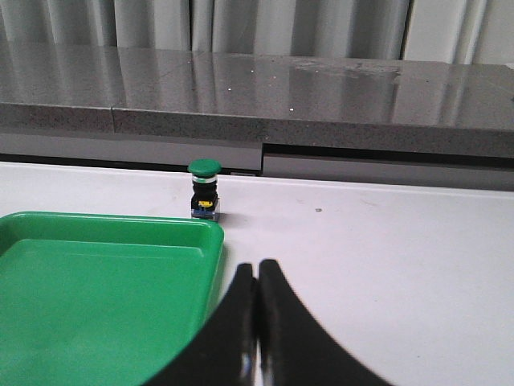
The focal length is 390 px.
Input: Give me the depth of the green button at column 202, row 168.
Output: 45.8 cm
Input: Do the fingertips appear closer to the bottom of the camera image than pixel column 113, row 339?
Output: No
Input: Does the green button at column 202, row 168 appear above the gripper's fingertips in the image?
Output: Yes
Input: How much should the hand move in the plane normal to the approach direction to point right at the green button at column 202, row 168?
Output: Left: 6.3 cm, down: 7.3 cm
